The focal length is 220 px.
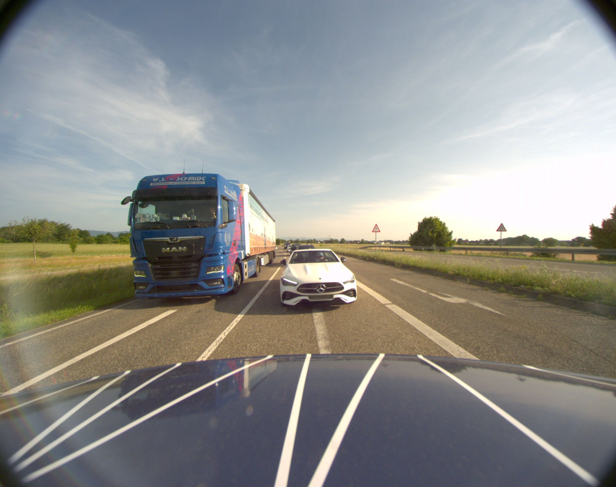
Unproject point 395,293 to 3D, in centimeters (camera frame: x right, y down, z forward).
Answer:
(276, 153, 690)

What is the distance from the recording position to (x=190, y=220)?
23.2ft

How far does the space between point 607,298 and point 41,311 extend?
1399 centimetres

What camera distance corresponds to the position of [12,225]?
19146 mm

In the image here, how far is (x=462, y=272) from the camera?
8.94m

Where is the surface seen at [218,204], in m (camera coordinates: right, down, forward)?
(-2.46, -1.13, 5.89)

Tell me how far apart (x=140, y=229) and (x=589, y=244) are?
1215 inches

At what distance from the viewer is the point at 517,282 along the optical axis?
650 centimetres

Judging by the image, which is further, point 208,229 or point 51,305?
point 51,305

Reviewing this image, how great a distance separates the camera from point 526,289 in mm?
5938

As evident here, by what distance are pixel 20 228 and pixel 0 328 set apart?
23.3 meters

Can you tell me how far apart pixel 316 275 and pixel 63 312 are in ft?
24.6

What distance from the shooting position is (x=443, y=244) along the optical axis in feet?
103

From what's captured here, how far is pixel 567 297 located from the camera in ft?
16.4

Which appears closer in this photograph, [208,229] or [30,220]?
[208,229]

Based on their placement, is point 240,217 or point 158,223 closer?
point 158,223

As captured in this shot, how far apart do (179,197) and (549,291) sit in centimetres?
973

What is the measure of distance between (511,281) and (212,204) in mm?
9348

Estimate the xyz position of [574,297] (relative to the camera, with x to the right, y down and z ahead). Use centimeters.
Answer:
(605, 117, 494)

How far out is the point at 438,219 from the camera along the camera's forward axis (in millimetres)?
32447

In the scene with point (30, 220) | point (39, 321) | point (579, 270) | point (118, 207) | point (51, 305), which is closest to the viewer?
point (118, 207)

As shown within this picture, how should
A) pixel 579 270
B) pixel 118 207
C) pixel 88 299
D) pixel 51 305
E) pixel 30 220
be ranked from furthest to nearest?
pixel 30 220, pixel 579 270, pixel 88 299, pixel 51 305, pixel 118 207

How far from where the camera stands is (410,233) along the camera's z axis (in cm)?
3513
